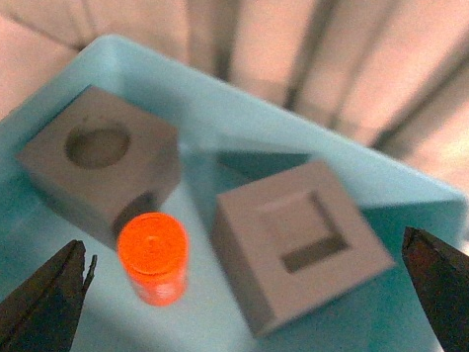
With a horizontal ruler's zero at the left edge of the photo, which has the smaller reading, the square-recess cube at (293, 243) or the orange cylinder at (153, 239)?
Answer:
the orange cylinder
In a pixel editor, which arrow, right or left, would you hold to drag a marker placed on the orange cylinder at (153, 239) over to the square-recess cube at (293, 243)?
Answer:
right
